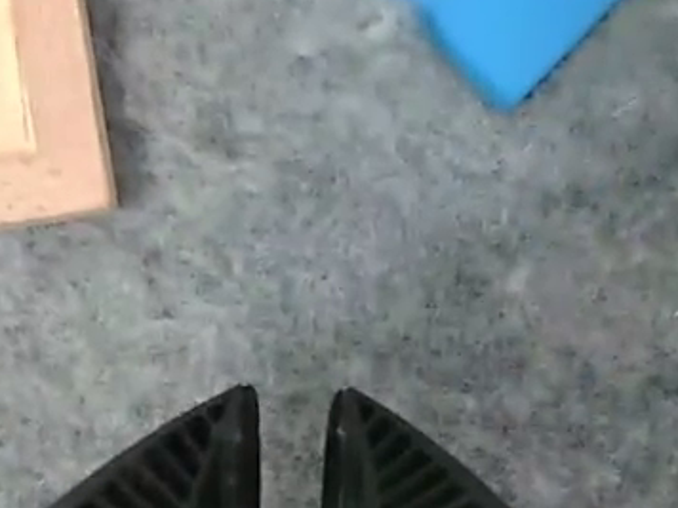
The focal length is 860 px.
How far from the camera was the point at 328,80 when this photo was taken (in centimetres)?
14.8

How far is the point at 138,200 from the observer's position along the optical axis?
14.3cm

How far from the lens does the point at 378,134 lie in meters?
0.15

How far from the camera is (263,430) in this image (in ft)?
0.47

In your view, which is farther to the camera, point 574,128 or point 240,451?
point 574,128

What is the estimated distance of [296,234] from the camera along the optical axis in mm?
146

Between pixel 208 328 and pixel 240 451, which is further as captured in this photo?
pixel 208 328

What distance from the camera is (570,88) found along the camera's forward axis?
15.4 centimetres

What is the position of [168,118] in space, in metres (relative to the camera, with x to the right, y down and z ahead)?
(-0.028, -0.023, 0.144)

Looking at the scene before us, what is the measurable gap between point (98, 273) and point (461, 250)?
62 millimetres

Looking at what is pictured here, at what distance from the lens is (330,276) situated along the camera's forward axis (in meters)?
0.15

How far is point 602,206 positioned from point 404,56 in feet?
0.14

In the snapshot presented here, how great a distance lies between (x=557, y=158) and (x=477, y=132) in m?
0.01

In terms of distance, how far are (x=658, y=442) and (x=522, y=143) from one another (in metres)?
0.06

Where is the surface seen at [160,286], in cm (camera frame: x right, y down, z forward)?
(-3.0, 0.5, 14.3)

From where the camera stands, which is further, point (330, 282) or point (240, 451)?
point (330, 282)

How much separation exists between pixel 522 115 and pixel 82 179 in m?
0.08

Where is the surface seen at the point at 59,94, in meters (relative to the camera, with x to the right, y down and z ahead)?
(-0.043, -0.025, 0.134)

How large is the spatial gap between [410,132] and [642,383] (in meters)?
0.06

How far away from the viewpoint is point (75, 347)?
14.1 cm

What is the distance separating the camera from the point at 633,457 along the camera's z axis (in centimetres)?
15.4
